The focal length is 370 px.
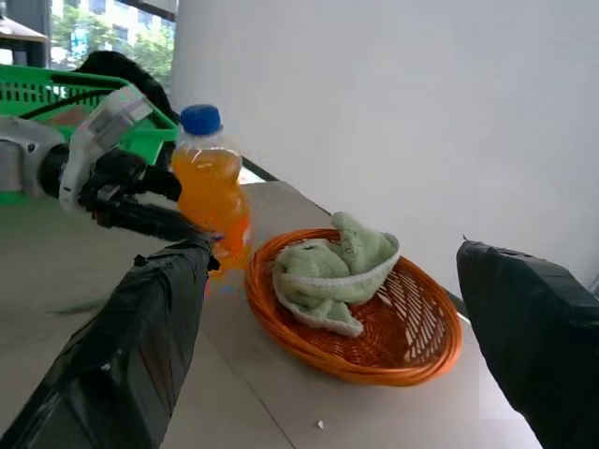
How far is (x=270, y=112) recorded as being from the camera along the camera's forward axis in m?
0.96

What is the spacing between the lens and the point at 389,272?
1.753ft

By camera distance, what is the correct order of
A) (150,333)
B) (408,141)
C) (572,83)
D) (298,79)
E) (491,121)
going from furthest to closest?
(298,79) → (408,141) → (491,121) → (572,83) → (150,333)

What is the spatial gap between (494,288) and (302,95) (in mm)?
869

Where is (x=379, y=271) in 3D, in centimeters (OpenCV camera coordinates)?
(11.3, 6.3, 49.7)

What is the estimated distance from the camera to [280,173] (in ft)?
3.20

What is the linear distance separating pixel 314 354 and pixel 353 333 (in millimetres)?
80

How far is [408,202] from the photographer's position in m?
0.78

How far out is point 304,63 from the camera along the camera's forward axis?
866 millimetres

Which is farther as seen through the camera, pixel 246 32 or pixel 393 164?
pixel 246 32

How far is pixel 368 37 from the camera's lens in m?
0.77

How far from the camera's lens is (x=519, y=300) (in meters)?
0.07

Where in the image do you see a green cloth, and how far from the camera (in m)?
(332, 266), 0.485 m

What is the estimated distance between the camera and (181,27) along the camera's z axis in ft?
3.59

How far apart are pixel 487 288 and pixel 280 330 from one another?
33.2cm

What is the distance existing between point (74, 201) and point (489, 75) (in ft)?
2.20

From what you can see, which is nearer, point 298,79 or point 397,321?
point 397,321

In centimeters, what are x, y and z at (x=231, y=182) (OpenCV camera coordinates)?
(-5.3, -3.5, 30.8)
